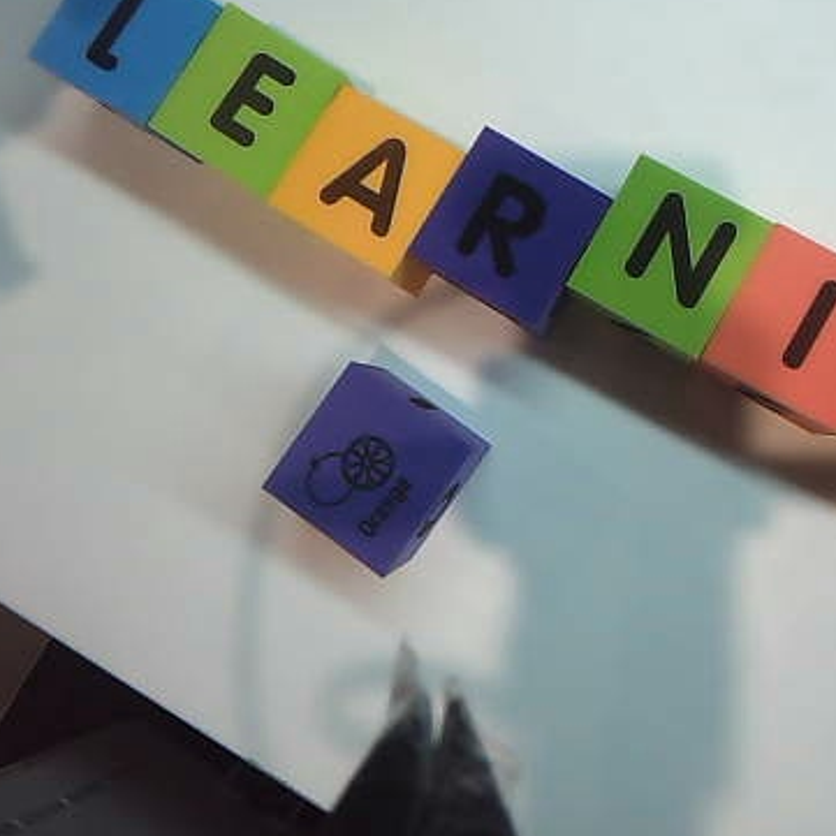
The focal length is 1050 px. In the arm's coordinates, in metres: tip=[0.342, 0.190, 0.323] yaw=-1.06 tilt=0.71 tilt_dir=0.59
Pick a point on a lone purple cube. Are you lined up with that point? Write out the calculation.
Lone purple cube: pixel (376, 468)
Going straight down, the gripper lands at: (573, 536)
Offset right in the image ≈ -0.064 m
Offset up in the image ≈ 0.023 m
Image right, in the arm's axes = (cos(yaw), sin(yaw)) = (cos(-1.06), sin(-1.06)) = (0.489, -0.872)
Image up, in the arm's axes = (-sin(yaw), cos(yaw)) = (0.872, 0.489)
Move = offset right × image right + offset up × image up = -0.064 × (0.489, -0.872) + 0.023 × (0.872, 0.489) = (-0.011, 0.067) m
New position = tip + move = (0.342, 0.190) + (-0.011, 0.067) = (0.331, 0.257) m
Distance to move = √((-0.011)² + 0.067²) = 0.068 m
Lined up (within 0.02 m)? 0.068 ≥ 0.02, so no
